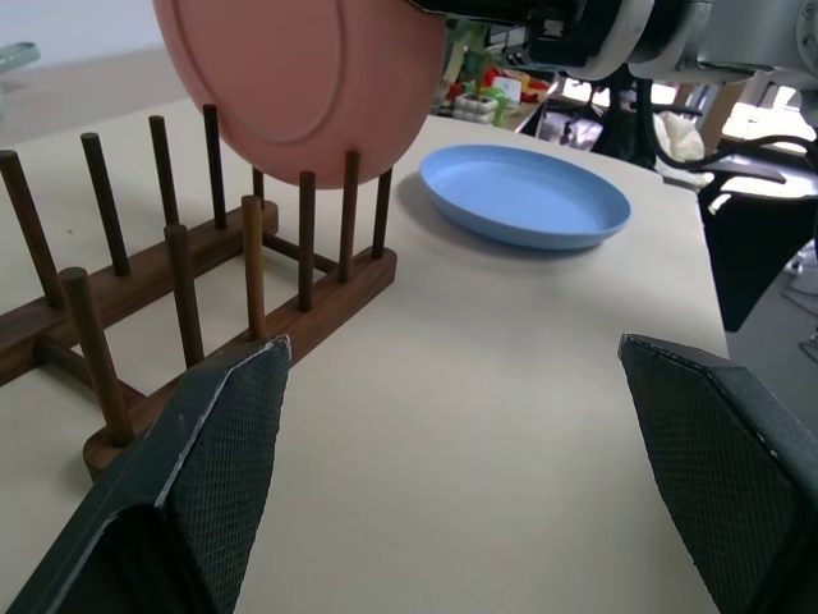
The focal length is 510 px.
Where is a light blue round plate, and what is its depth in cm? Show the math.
Location: (527, 193)
Opposite edges: (420, 175), (625, 222)
Span in the image = √((625 - 420)² + (222 - 175)²) = 210 px
Real span ≈ 19.2 cm
Distance = focal length · real span / span in the image = 510 · 19.2 / 210 = 46.6 cm
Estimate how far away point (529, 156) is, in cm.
54.5
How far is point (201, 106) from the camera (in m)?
0.304
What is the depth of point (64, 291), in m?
0.147
